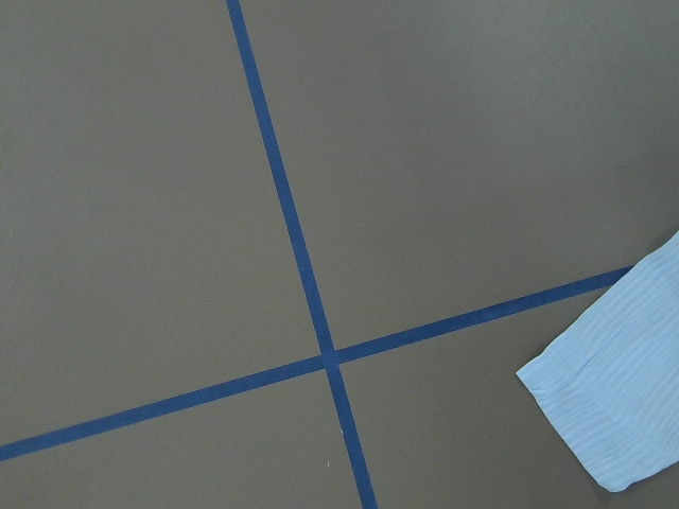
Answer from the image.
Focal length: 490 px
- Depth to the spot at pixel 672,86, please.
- 38.8 cm
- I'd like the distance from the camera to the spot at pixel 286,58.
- 38.4 cm
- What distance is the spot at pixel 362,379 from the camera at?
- 34.5 cm
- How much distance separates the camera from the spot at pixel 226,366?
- 34.5 cm
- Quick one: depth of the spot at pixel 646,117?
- 38.2 cm
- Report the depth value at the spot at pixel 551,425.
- 34.3 cm
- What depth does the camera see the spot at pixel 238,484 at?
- 33.3 cm
